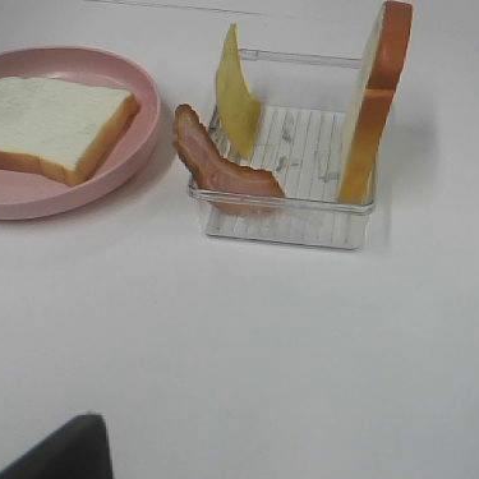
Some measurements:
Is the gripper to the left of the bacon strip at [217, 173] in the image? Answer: no
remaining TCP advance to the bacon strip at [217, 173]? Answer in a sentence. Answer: Looking down the gripper's axis, the fingertips are behind the bacon strip at [217, 173] by 14.5 inches.
